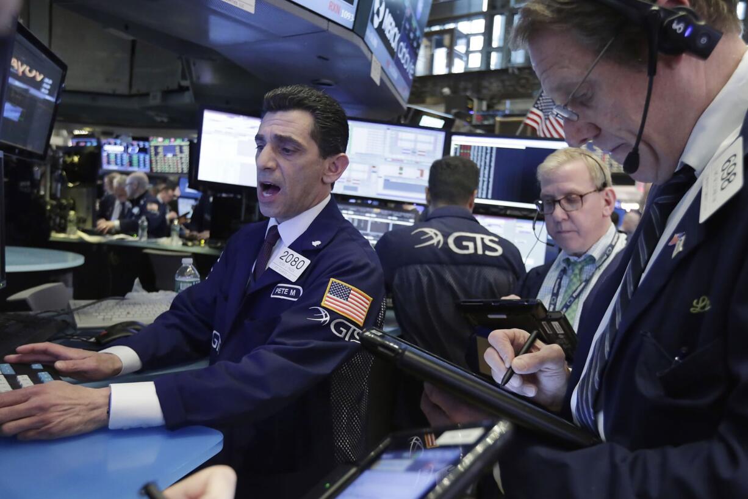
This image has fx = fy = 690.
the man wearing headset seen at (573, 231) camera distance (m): 1.86
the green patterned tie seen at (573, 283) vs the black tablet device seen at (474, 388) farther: green patterned tie
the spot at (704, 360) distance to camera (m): 0.84
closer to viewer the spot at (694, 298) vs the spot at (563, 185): spot at (694, 298)
